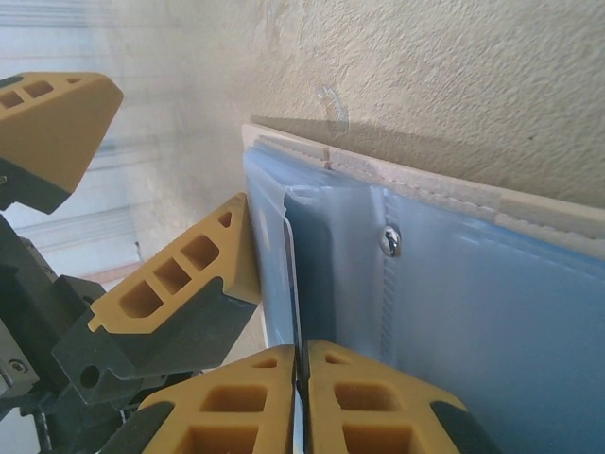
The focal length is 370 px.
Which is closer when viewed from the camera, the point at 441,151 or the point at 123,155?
the point at 441,151

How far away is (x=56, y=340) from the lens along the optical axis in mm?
129

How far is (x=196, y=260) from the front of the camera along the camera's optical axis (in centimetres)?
12.5

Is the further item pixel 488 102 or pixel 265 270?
pixel 265 270

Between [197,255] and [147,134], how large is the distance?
23.1 cm

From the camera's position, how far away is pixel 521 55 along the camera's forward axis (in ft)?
0.18

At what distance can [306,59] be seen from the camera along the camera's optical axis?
9.9 cm

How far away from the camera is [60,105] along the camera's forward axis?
0.16m

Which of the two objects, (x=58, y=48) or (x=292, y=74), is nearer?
(x=292, y=74)

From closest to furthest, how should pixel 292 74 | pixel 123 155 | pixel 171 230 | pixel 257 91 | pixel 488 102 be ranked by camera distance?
1. pixel 488 102
2. pixel 292 74
3. pixel 257 91
4. pixel 171 230
5. pixel 123 155

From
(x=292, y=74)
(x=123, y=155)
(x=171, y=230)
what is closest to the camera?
(x=292, y=74)

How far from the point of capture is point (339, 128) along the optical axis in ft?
0.31

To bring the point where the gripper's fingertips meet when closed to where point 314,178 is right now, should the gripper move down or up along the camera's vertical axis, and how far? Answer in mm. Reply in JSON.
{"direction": "up", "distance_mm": 46}

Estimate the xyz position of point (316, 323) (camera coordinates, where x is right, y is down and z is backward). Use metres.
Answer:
(0.005, 0.030, -0.113)

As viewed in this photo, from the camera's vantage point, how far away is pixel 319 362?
7.9cm

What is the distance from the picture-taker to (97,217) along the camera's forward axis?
2.089 ft

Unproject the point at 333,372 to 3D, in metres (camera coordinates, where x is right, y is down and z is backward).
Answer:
(0.007, 0.029, -0.074)

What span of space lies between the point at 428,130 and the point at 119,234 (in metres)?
0.69

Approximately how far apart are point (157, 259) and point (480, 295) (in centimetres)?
9.4

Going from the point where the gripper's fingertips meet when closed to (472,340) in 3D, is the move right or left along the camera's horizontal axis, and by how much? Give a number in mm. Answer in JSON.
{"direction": "right", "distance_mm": 33}

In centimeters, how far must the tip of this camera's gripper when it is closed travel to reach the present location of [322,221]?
3.5

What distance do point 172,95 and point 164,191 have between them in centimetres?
11.1

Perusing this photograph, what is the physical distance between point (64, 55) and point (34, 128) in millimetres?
496

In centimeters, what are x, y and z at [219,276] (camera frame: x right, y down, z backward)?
(-2.5, 1.6, -11.7)

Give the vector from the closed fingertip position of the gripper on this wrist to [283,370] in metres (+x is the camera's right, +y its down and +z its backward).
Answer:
(-0.004, -0.004, 0.019)

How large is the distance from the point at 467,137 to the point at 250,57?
88mm

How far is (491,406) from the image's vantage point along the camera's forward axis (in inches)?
2.85
